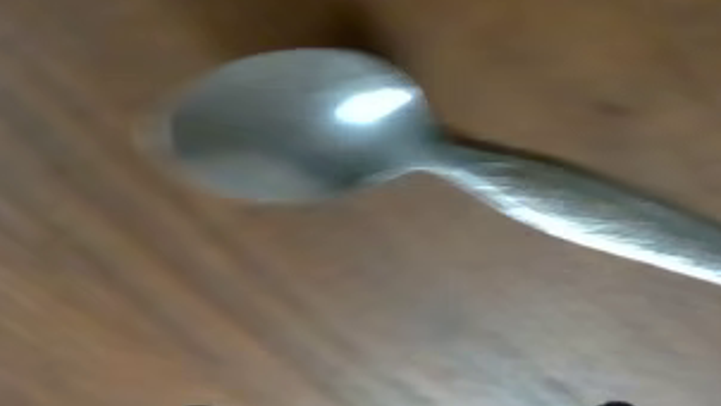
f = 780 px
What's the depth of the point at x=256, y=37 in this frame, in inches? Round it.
5

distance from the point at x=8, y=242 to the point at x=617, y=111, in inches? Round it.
4

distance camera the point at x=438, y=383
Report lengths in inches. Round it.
6

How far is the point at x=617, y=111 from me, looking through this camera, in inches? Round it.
5

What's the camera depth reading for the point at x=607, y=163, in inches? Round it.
5

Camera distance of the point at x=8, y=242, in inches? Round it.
6

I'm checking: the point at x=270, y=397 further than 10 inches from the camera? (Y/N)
N.

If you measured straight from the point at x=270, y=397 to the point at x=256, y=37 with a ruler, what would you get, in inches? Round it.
3

